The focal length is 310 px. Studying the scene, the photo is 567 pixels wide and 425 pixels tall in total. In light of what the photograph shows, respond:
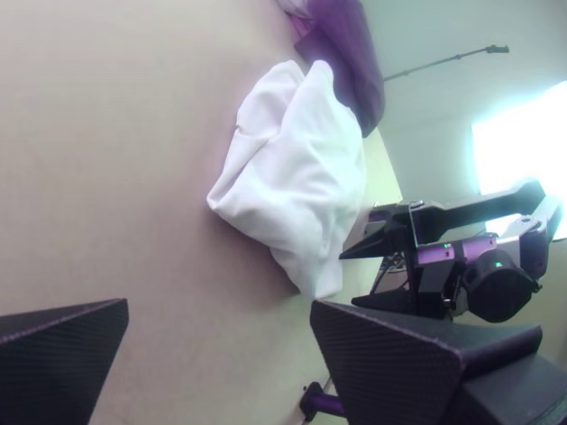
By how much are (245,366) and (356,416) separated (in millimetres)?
254

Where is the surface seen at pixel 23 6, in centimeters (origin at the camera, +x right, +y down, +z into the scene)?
(-21.4, -19.5, 15.7)

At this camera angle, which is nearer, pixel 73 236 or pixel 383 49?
pixel 73 236

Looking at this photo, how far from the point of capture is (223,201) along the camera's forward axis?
0.284m

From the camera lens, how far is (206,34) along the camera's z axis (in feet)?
1.096

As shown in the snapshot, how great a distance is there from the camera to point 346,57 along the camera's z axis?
49.1 centimetres

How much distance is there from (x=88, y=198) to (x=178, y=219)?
0.278 ft

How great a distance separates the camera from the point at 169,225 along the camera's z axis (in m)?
0.255

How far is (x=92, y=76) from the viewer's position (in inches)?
8.37

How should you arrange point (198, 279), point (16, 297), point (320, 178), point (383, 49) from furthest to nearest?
point (383, 49) → point (320, 178) → point (198, 279) → point (16, 297)

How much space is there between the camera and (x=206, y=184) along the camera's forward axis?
0.297 metres

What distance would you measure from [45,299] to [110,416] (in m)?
0.109

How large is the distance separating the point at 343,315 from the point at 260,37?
0.452m

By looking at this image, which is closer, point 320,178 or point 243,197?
point 243,197

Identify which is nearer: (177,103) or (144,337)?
(144,337)

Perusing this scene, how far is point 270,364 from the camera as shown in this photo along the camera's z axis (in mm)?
330

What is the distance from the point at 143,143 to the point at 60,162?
78 mm

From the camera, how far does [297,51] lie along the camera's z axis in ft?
1.648

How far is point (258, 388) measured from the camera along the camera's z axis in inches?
12.13

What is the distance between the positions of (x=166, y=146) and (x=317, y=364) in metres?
0.347

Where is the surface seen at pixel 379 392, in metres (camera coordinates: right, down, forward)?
(0.027, 0.045, 0.068)

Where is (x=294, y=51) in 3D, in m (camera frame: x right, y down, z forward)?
(0.031, -0.280, 0.495)

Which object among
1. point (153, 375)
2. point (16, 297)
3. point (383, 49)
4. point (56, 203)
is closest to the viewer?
point (16, 297)
